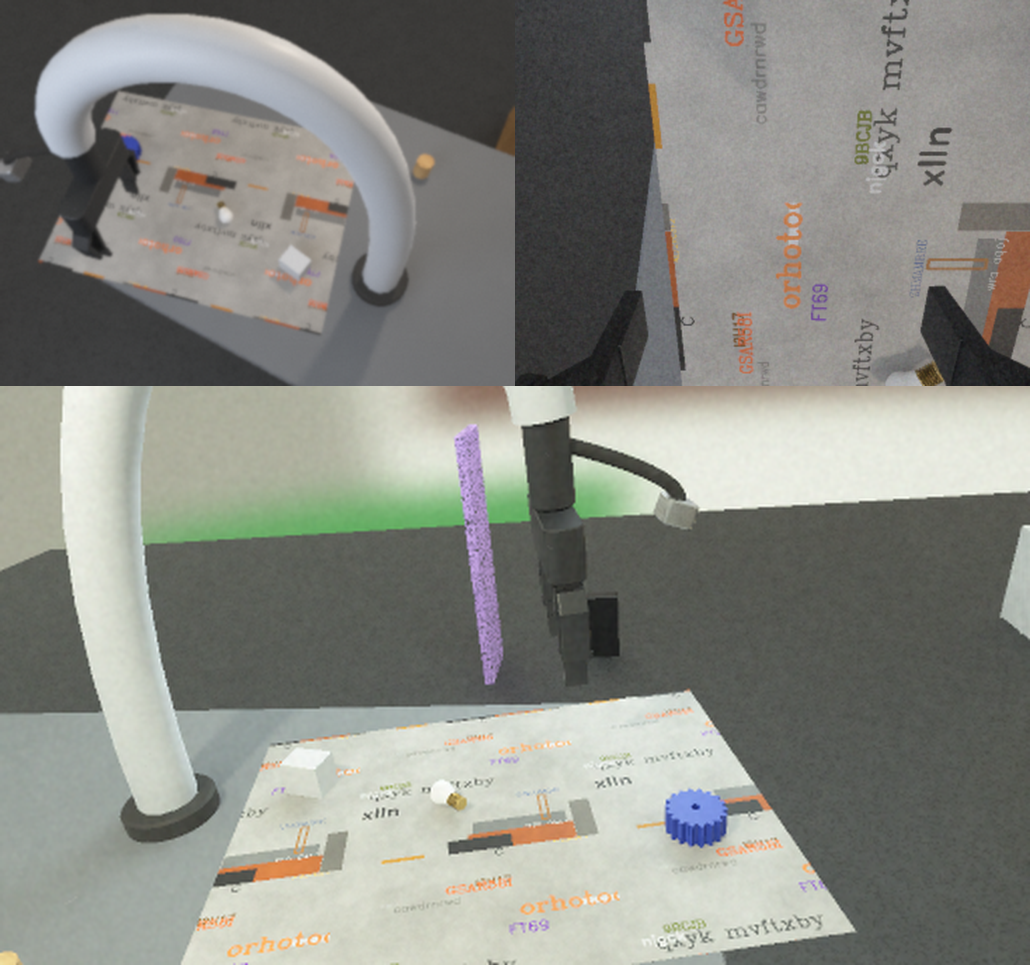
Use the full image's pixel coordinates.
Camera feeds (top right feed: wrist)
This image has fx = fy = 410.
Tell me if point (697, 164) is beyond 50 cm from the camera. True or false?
false
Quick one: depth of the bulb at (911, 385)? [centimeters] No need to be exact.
Approximately 29 cm.
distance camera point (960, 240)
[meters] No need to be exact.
Estimated at 0.26 m.
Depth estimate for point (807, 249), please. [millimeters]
Roughly 264 mm.
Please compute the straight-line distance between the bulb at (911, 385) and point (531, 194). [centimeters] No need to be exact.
Roughly 128 cm.
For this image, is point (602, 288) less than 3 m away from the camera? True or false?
true
